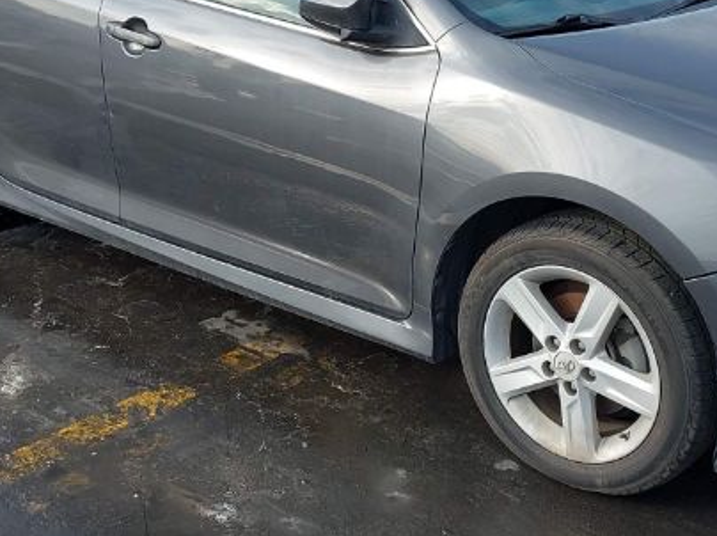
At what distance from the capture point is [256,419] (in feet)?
12.0

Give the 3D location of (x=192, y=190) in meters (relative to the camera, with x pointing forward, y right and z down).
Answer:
(3.87, -0.51, -0.24)

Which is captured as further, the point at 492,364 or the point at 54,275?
the point at 54,275

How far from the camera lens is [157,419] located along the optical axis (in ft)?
12.1

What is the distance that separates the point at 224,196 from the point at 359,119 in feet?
2.03

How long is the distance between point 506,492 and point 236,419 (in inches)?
34.1

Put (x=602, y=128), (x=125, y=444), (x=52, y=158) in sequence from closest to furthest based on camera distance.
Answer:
(x=602, y=128), (x=125, y=444), (x=52, y=158)

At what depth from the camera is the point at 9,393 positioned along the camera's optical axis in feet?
12.7

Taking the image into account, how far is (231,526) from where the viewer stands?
3161mm

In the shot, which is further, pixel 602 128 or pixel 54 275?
pixel 54 275

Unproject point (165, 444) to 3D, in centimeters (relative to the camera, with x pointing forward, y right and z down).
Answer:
(355, -54, 50)

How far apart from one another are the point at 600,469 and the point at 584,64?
1.03 metres

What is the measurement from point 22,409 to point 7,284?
39.7 inches

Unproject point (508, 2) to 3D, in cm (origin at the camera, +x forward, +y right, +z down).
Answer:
(340, 42, -74)

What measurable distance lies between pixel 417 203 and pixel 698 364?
2.84 ft

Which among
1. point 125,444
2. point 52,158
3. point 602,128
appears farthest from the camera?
point 52,158

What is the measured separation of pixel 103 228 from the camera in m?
4.28

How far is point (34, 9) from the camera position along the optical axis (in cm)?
418

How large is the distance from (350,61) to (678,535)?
59.6 inches

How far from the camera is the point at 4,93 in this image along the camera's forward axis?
14.5 feet

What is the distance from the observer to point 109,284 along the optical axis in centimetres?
465

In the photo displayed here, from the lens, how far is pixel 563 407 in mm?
3168

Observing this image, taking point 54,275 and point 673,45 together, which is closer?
point 673,45
